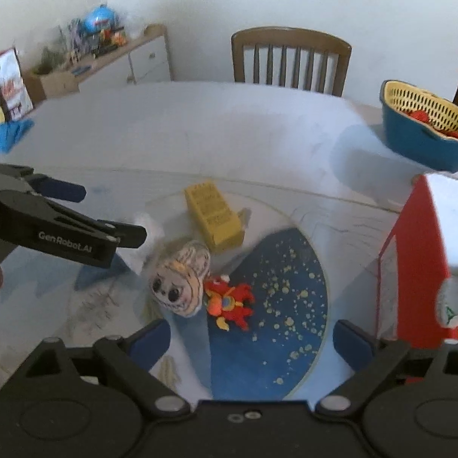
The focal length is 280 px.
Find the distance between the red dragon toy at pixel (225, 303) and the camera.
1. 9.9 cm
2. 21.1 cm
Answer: 2. 21.1 cm
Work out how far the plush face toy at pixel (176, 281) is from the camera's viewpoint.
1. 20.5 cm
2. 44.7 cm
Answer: 1. 20.5 cm
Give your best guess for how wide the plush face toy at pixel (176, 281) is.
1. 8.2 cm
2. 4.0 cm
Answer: 2. 4.0 cm
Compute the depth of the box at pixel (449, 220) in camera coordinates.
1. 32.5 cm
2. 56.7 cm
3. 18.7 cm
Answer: 3. 18.7 cm
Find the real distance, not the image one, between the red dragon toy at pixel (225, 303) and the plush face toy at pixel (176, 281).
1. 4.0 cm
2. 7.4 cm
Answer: 1. 4.0 cm
